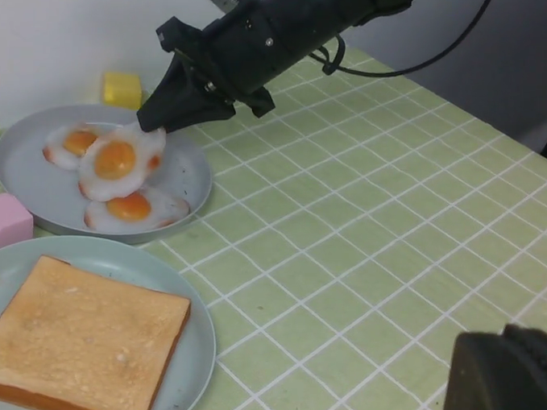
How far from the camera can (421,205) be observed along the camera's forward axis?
2.474 feet

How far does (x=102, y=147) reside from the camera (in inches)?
23.61

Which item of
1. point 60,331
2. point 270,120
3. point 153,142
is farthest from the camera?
point 270,120

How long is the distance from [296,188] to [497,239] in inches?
7.95

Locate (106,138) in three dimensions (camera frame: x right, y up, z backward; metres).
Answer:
(-0.140, 0.055, -0.601)

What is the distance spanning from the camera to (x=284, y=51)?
1.770 ft

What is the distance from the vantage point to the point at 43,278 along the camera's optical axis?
20.01 inches

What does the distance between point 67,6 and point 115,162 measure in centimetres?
15.6

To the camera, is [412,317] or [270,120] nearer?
[412,317]

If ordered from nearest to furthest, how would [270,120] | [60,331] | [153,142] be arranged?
[60,331] < [153,142] < [270,120]

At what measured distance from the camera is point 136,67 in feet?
2.43

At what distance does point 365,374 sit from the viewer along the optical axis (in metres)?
0.57

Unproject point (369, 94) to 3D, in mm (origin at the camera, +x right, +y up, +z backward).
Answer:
(118, 137, -911)

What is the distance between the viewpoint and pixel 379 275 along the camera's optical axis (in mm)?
671

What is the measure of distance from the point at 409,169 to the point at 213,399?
0.39m

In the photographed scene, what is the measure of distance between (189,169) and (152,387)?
26.3cm

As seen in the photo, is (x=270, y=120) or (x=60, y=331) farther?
(x=270, y=120)

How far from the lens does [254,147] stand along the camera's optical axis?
2.524 ft

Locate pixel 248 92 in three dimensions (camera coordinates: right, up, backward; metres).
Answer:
(-0.019, 0.088, -0.566)

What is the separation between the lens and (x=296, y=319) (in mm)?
599

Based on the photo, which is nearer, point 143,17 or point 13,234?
point 13,234

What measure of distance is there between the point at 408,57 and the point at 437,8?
84mm

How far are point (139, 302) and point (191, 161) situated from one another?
0.663ft
